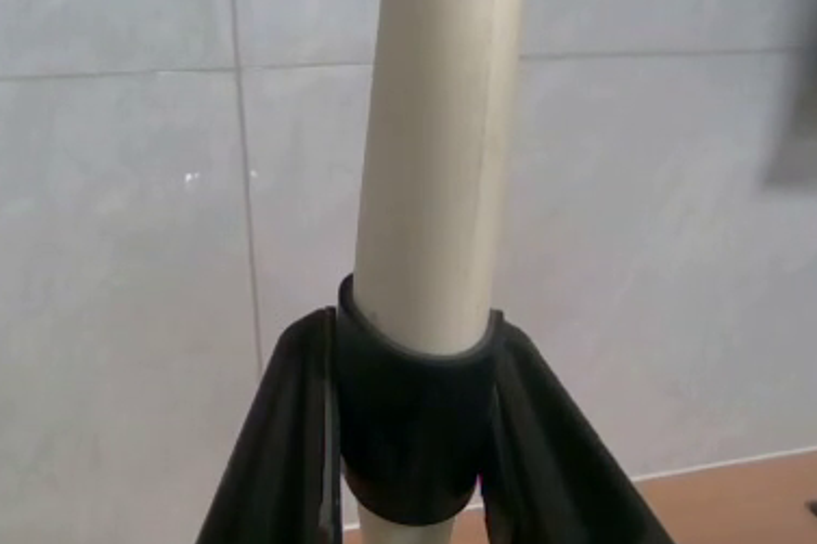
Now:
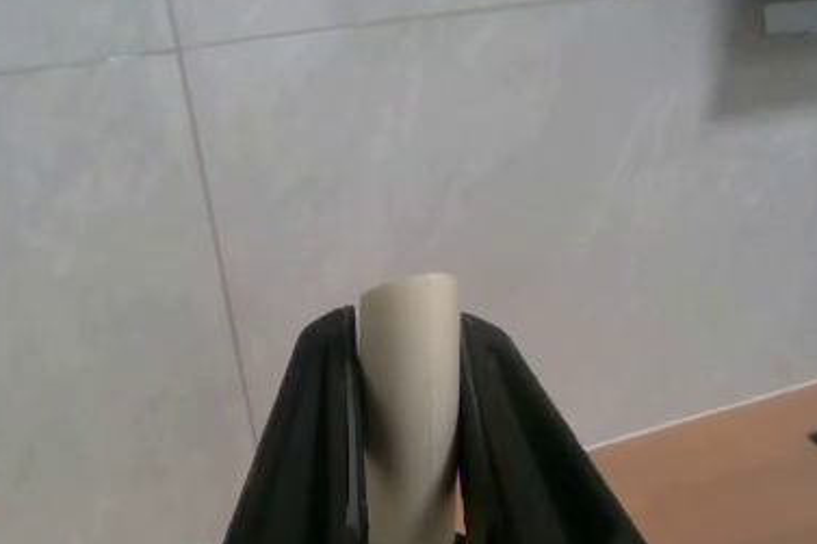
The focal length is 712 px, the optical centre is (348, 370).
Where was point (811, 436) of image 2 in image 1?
[809, 505]
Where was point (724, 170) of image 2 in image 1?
[769, 235]
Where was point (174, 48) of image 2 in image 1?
[233, 68]
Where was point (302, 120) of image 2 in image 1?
[351, 148]
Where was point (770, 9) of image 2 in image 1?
out of view
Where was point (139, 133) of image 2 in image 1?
[188, 146]
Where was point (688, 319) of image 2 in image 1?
[707, 374]
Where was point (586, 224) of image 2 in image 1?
[620, 274]
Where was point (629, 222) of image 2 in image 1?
[664, 276]
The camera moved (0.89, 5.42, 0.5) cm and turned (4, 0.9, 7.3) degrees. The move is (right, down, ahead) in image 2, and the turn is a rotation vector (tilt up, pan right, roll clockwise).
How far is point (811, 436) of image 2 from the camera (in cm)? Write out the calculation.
Match in image 1: (809, 505)
Lens distortion: small
Without the rotation = (809, 505) rotated by (-4, -0.9, -7.3) degrees = (816, 496)
Disparity in y = 496 - 436 = 60 px
Pixels from centre = 496 - 370 = 126 px
Depth = (focal length * move down - pixels from centre * move ahead) / disparity = (712 * 5.42 - 126 * 0.5) / 60 = (3859.04 - 63) / 60 = 3796.04 / 60 = 63.3 cm
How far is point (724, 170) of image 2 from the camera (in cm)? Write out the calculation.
Match in image 1: (769, 235)
Lens distortion: small
Without the rotation = (769, 235) rotated by (-4, -0.9, -7.3) degrees = (732, 236)
Disparity in y = 236 - 170 = 66 px
Pixels from centre = 236 - 370 = -134 px
Depth = (focal length * move down - pixels from centre * move ahead) / disparity = (712 * 5.42 - (-134) * 0.5) / 66 = (3859.04 - (-67)) / 66 = 3926.04 / 66 = 59.5 cm
